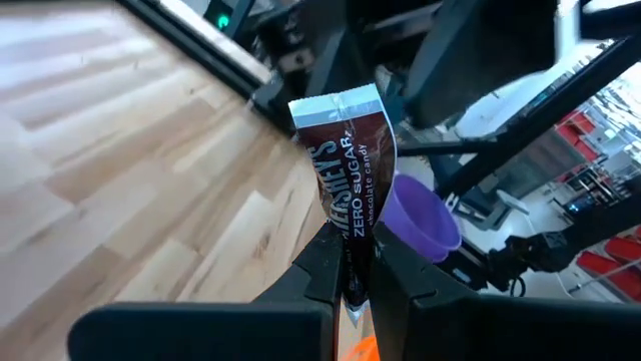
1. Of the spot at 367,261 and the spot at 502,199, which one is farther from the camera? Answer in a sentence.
Of the pair the spot at 502,199 and the spot at 367,261, the one farther out is the spot at 502,199.
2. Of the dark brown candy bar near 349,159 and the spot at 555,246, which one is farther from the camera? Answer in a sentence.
Of the pair the spot at 555,246 and the dark brown candy bar near 349,159, the one farther out is the spot at 555,246.
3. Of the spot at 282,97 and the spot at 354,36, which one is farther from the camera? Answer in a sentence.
Of the pair the spot at 354,36 and the spot at 282,97, the one farther out is the spot at 282,97.
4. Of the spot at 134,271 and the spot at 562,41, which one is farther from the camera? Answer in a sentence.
Of the pair the spot at 562,41 and the spot at 134,271, the one farther out is the spot at 134,271.
